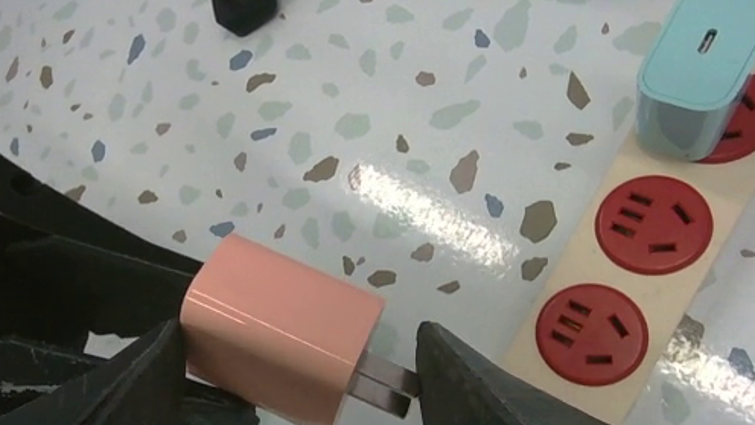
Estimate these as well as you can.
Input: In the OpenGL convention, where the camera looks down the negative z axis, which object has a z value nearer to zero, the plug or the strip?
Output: the plug
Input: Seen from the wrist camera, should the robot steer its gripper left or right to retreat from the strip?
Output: left
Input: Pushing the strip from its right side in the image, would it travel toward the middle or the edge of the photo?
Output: the middle
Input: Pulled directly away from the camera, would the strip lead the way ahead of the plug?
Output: yes
